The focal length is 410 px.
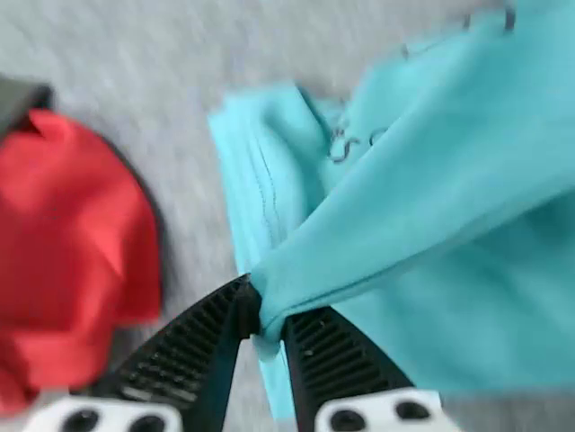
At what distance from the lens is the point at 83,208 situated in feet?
0.609

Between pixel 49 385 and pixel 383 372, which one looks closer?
pixel 383 372

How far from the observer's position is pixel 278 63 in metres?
0.202

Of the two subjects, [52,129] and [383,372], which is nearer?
[383,372]

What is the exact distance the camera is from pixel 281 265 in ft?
0.418

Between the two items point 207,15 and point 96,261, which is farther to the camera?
point 207,15

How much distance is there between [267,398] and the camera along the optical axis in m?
0.197

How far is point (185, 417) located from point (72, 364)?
10.4 centimetres

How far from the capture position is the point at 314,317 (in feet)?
0.364

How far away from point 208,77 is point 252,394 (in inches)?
6.21

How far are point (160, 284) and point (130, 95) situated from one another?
3.88 inches

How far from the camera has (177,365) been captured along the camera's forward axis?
89 millimetres

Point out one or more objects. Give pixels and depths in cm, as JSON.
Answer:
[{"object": "red shirt", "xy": [66, 235], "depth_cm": 17.9}]

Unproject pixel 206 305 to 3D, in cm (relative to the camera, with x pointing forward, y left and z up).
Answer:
(11.2, 2.0, -2.5)

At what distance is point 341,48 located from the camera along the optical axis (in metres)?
0.198

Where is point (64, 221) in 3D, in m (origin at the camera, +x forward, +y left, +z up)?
(0.180, 0.094, -0.004)

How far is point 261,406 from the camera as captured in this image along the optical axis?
198mm

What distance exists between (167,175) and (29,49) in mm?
106
